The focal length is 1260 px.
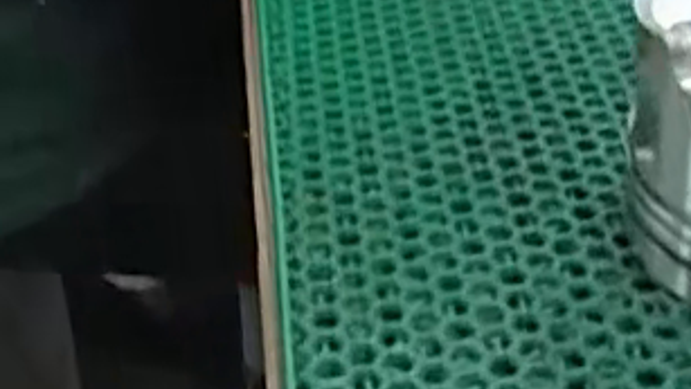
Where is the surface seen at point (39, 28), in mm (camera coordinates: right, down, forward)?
(-189, -103, 784)

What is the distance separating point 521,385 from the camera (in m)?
0.38

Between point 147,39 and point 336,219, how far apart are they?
50.7cm

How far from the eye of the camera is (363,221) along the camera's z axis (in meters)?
0.45

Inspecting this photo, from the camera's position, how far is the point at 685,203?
1.297ft

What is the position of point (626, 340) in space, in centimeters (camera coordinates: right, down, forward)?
(8.7, 4.5, 38.9)

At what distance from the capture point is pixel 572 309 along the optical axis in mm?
402

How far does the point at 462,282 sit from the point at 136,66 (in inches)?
22.87

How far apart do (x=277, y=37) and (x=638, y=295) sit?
0.23m

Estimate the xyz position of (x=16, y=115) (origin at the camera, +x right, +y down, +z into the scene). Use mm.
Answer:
(-211, -51, 818)

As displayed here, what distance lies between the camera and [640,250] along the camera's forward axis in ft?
1.39

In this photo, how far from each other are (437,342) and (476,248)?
0.165ft

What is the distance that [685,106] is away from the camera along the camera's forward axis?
0.38 metres

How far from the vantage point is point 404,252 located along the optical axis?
434 mm

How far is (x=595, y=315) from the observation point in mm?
399

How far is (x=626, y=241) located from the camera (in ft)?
1.41
